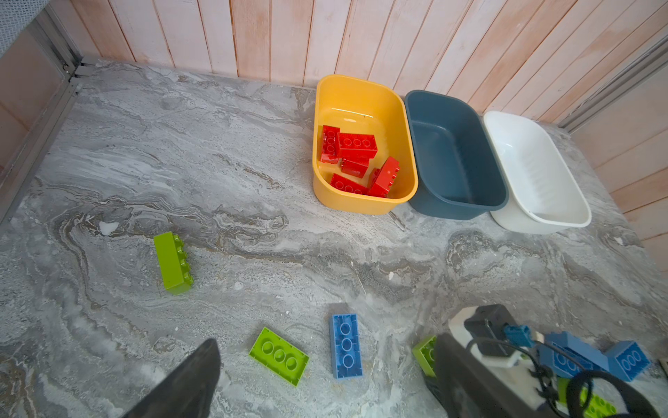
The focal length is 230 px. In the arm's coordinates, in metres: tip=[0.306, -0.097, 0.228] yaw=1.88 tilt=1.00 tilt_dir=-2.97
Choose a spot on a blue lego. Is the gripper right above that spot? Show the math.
Blue lego: pixel (346, 357)
Going straight down, the gripper lands at: (291, 352)
Offset right in the picture: about 0.065 m
Offset up in the picture: about -0.005 m
Picture right, in the arm's axes = (cos(yaw), sin(yaw)) = (cos(1.88), sin(1.88)) = (-0.304, 0.953)
Picture up, in the arm's axes = (-sin(yaw), cos(yaw)) = (-0.953, -0.304)
Move = offset right * picture right + offset up * picture up = 0.065 * (-0.304, 0.953) + (-0.005) * (-0.953, -0.304) = (-0.015, 0.063) m
Target = tip + move = (0.306, -0.097) + (-0.015, 0.063) = (0.291, -0.034) m
Length of the move = sqrt((-0.015)^2 + 0.063^2) = 0.065 m
Lined up (within 0.02 m)? 0.065 >= 0.02, so no
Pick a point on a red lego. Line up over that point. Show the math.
Red lego: pixel (381, 179)
Going straight down, the gripper lands at: (291, 352)
Offset right in the picture: about 0.114 m
Offset up in the picture: about 0.211 m
Picture right, in the arm's axes = (cos(yaw), sin(yaw)) = (cos(1.88), sin(1.88)) = (-0.304, 0.953)
Picture up, in the arm's axes = (-sin(yaw), cos(yaw)) = (-0.953, -0.304)
Move = offset right * picture right + offset up * picture up = 0.114 * (-0.304, 0.953) + 0.211 * (-0.953, -0.304) = (-0.236, 0.044) m
Target = tip + move = (0.306, -0.097) + (-0.236, 0.044) = (0.070, -0.053) m
Length of the move = sqrt((-0.236)^2 + 0.044^2) = 0.240 m
Lined up before the move (within 0.02 m)? 0.240 >= 0.02, so no
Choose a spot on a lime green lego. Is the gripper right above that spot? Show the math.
Lime green lego: pixel (175, 267)
Going straight down, the gripper lands at: (291, 352)
Offset right in the picture: about -0.139 m
Offset up in the picture: about 0.079 m
Picture right, in the arm's axes = (cos(yaw), sin(yaw)) = (cos(1.88), sin(1.88)) = (-0.304, 0.953)
Picture up, in the arm's axes = (-sin(yaw), cos(yaw)) = (-0.953, -0.304)
Move = offset right * picture right + offset up * picture up = -0.139 * (-0.304, 0.953) + 0.079 * (-0.953, -0.304) = (-0.033, -0.156) m
Target = tip + move = (0.306, -0.097) + (-0.033, -0.156) = (0.273, -0.253) m
Length of the move = sqrt((-0.033)^2 + (-0.156)^2) = 0.159 m
Lined up (within 0.02 m)? 0.159 >= 0.02, so no
